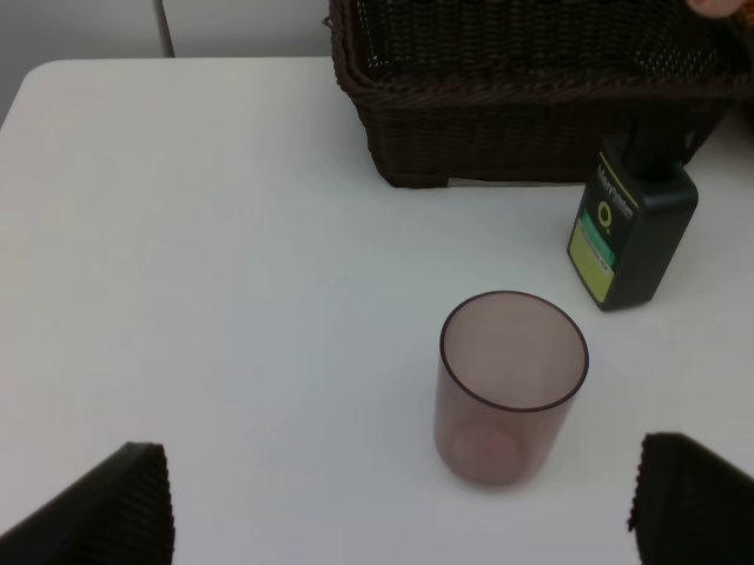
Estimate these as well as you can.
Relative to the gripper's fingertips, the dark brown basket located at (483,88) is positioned 6.2 cm right, 1.4 cm up and 36.3 cm forward.
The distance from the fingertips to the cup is 26.4 cm.
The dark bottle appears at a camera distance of 39.1 cm.
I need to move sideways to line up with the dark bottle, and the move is 13.8 cm right.
